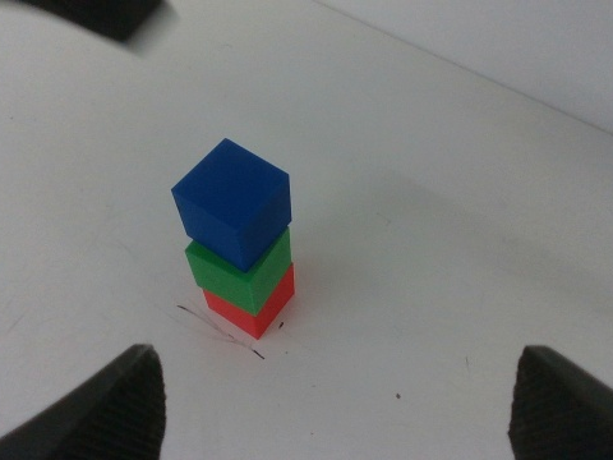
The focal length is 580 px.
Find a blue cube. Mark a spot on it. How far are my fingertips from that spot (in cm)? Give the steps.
Where the fingertips would meet: at (337, 388), depth ~ 11.9 cm
Blue cube: at (231, 193), depth ~ 34.4 cm
Forward = object depth - fingertip depth = 34.4 - 11.9 = 22.5 cm
Right of the fingertips ~ -4.9 cm
Down from the fingertips ~ -5.6 cm
Distance = sqrt(forward**2 + right**2 + down**2) = sqrt(22.5**2 + (-4.9)**2 + (-5.6)**2) = 23.7 cm
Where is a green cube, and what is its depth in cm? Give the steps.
Location: (240, 286)
Opposite edges: (196, 282), (287, 270)
Apparent size = sqrt((287 - 196)**2 + (282 - 270)**2) = 92 px
True size ~ 6.6 cm
Depth = focal length * true size / apparent size = 580 * 6.6 / 92 = 41.6 cm
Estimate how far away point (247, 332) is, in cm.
45.4
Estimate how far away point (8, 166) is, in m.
0.56
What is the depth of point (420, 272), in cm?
48.4
